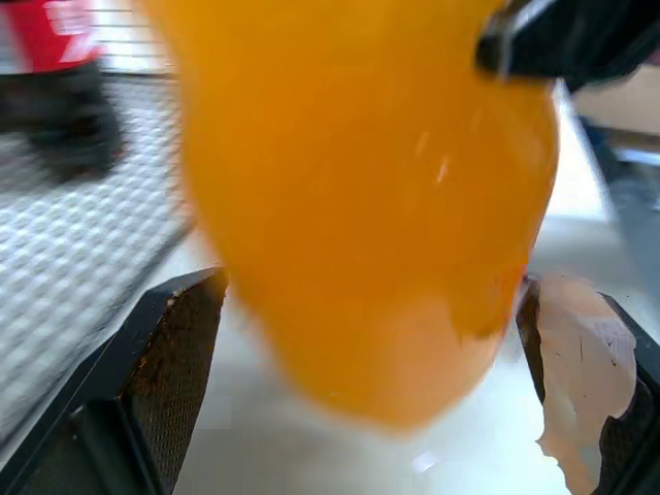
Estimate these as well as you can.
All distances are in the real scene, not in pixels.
The direct distance between pixel column 28, row 268 and pixel column 39, row 308 works out to 3.2cm.
Measured from the camera, pixel column 57, row 194 is 24.8cm away.
The distance from the camera to pixel column 153, row 377 comes out to 6.4cm.
A string stretched from pixel column 600, row 475 to pixel column 207, row 332 would measure 7.7cm.
In this image, the depth of pixel column 207, row 322 is roughly 8.9cm.
Of pixel column 207, row 332 and pixel column 28, row 268, the one sitting further away is pixel column 28, row 268.
In this photo, of pixel column 39, row 308 and pixel column 600, row 475, the more distant one is pixel column 39, row 308.
